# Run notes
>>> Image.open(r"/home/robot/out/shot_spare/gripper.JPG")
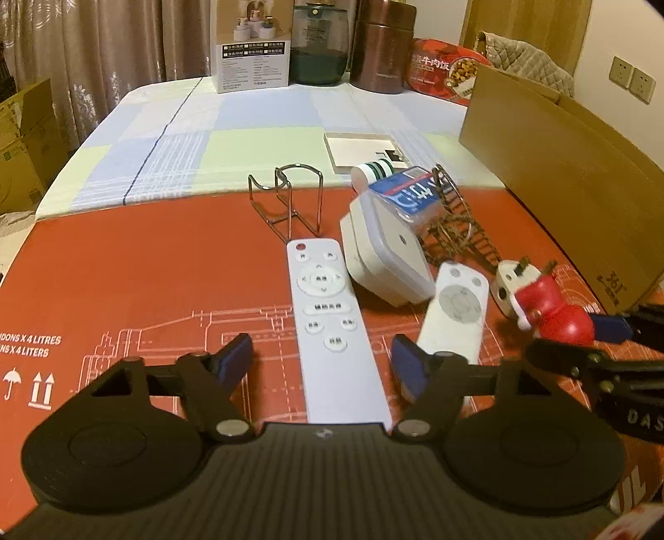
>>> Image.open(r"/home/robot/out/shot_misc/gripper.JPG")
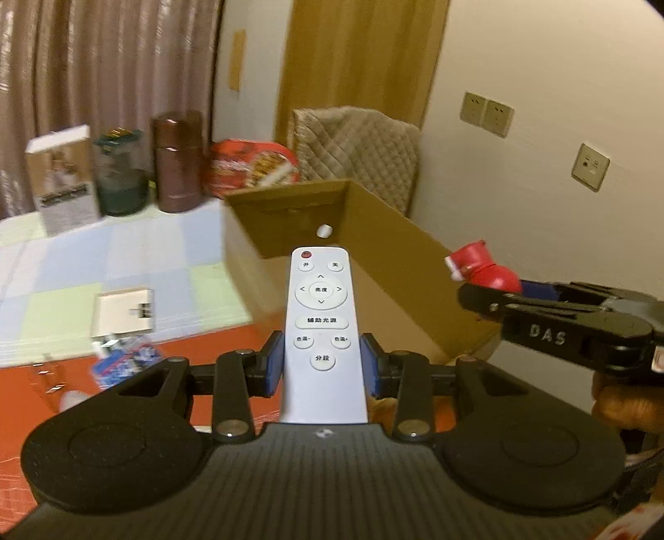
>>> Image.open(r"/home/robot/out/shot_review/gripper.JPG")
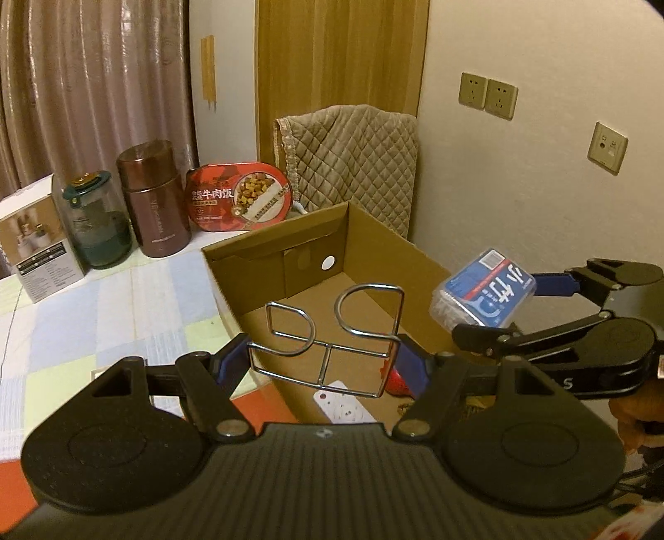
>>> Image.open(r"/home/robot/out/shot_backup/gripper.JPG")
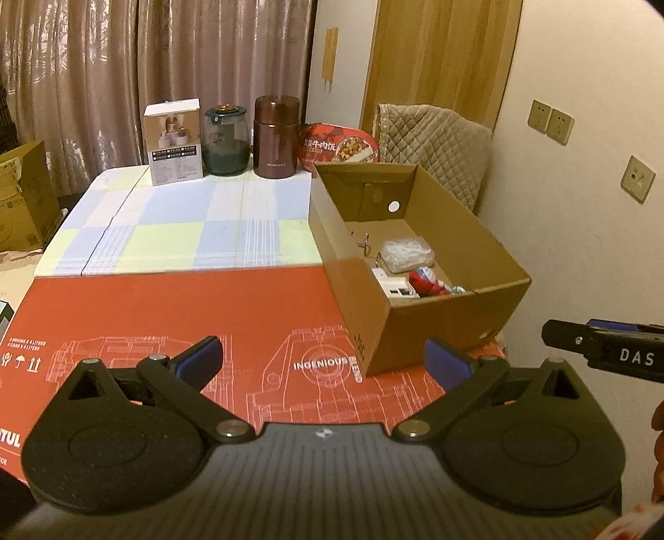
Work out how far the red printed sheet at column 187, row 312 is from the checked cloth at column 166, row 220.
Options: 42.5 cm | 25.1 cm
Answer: 25.1 cm
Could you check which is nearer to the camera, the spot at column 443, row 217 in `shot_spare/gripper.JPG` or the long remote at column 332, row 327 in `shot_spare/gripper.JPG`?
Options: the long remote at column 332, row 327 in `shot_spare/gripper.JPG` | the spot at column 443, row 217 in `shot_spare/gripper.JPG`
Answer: the long remote at column 332, row 327 in `shot_spare/gripper.JPG`
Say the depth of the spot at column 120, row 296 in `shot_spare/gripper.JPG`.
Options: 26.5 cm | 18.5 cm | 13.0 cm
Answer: 18.5 cm
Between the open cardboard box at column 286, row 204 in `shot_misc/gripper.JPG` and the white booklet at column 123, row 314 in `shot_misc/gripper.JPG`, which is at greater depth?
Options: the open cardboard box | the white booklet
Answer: the open cardboard box
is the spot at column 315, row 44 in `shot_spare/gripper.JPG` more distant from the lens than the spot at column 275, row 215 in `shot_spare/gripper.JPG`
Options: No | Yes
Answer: Yes
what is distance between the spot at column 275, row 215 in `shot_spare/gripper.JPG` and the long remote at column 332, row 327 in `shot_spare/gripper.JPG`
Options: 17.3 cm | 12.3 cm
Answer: 12.3 cm
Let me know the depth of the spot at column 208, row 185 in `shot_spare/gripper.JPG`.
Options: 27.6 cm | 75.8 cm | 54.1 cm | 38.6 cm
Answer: 27.6 cm
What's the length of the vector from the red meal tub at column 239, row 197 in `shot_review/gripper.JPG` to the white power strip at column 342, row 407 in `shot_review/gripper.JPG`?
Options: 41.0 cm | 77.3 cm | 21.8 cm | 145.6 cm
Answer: 41.0 cm
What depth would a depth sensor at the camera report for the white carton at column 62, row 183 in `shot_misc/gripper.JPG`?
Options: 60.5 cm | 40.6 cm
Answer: 40.6 cm
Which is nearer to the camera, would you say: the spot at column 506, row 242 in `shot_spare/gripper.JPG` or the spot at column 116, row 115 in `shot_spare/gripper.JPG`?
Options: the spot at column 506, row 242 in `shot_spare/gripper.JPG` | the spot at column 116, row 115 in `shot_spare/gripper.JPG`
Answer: the spot at column 506, row 242 in `shot_spare/gripper.JPG`
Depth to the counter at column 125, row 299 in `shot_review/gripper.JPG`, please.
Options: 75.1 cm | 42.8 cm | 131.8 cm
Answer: 42.8 cm
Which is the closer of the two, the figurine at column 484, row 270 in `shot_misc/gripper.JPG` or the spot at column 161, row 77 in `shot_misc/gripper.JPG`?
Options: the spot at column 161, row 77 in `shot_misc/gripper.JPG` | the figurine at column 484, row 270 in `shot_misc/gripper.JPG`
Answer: the figurine at column 484, row 270 in `shot_misc/gripper.JPG`
